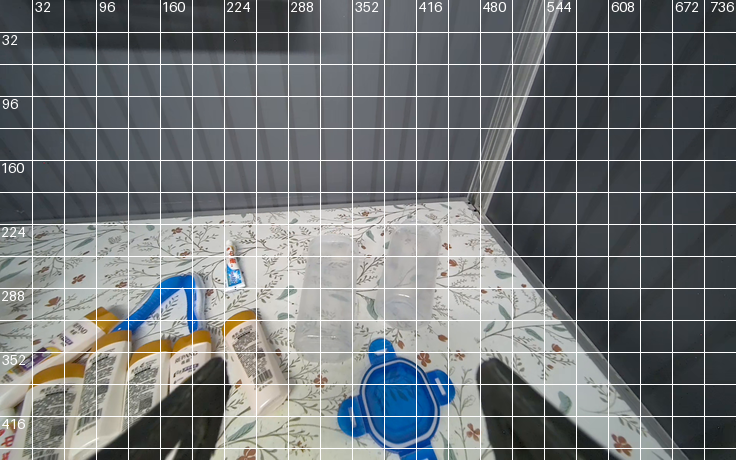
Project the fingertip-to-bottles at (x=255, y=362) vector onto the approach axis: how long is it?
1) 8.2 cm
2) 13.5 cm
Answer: 2
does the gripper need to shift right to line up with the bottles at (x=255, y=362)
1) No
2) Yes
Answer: 1
